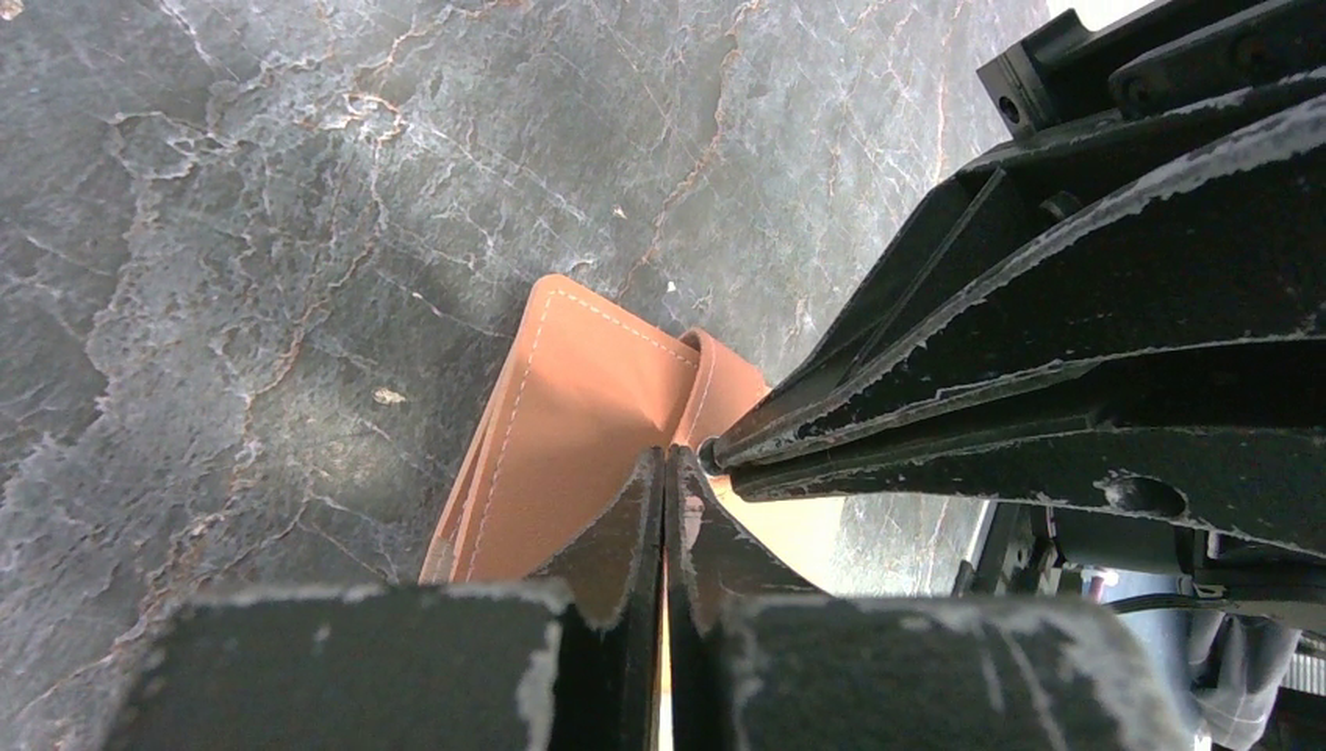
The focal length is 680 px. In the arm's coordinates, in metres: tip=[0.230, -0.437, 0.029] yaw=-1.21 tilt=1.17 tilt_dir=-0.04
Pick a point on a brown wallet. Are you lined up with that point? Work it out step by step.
Brown wallet: pixel (610, 390)
Going straight down, the gripper lands at: (664, 462)
Offset right in the picture ≈ -0.013 m
Offset up in the picture ≈ 0.016 m
Picture right, in the arm's axes = (cos(yaw), sin(yaw)) = (cos(-1.21), sin(-1.21)) = (0.353, -0.936)
Picture up, in the arm's axes = (-sin(yaw), cos(yaw)) = (0.936, 0.353)
Move = offset right × picture right + offset up × picture up = -0.013 × (0.353, -0.936) + 0.016 × (0.936, 0.353) = (0.010, 0.018) m
Goal = tip + move = (0.230, -0.437) + (0.010, 0.018) = (0.240, -0.419) m
Length of the move = √(0.010² + 0.018²) = 0.021 m
Lined up (within 0.02 m)? 0.021 ≥ 0.02, so no
